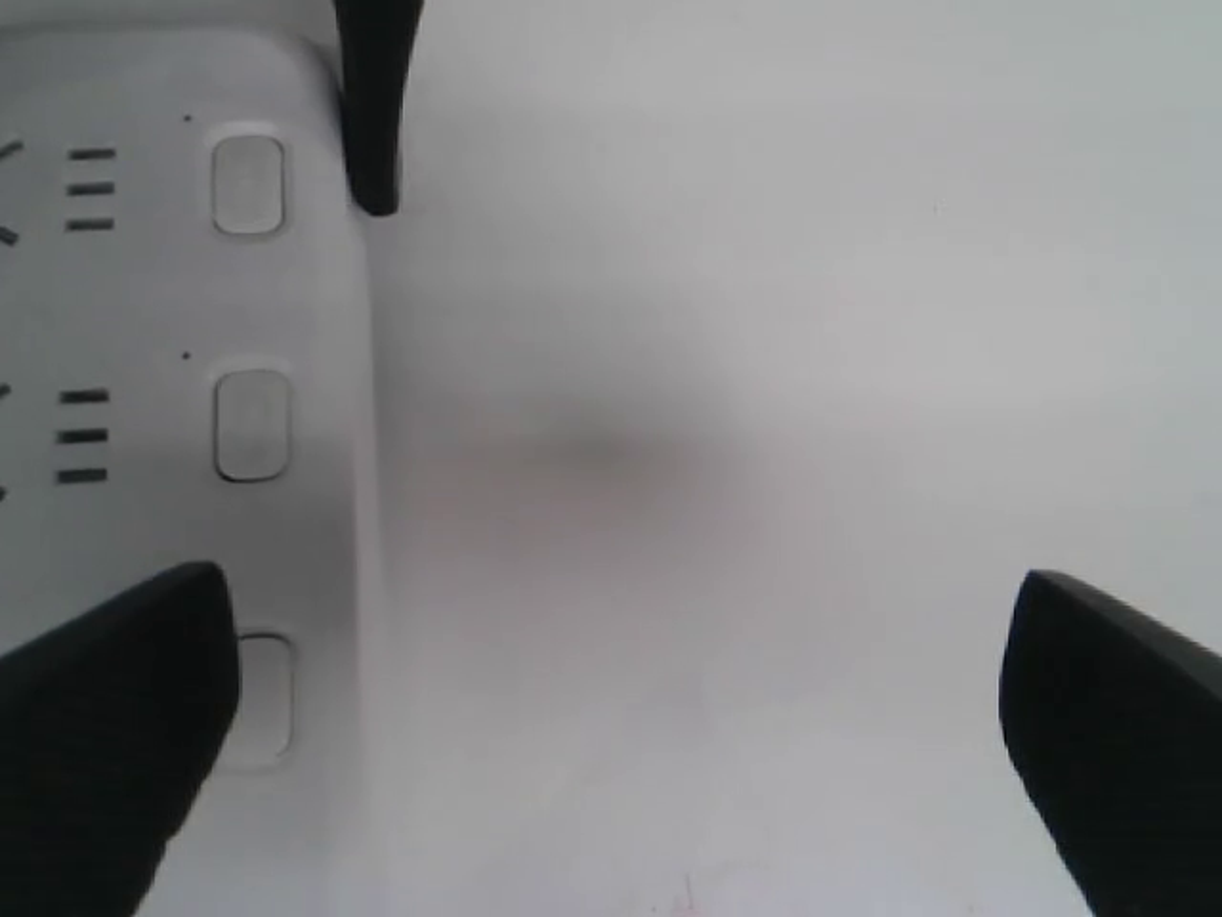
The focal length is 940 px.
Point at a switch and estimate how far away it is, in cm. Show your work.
Location: (256, 396)
Edges: (252, 371), (252, 482)
Apparent span = 482 - 371 = 111 px
True span ~ 1.8 cm
Depth = focal length * true span / apparent span = 940 * 1.8 / 111 = 15.2 cm
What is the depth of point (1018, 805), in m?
0.178
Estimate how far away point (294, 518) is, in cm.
15.1
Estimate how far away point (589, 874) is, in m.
0.169
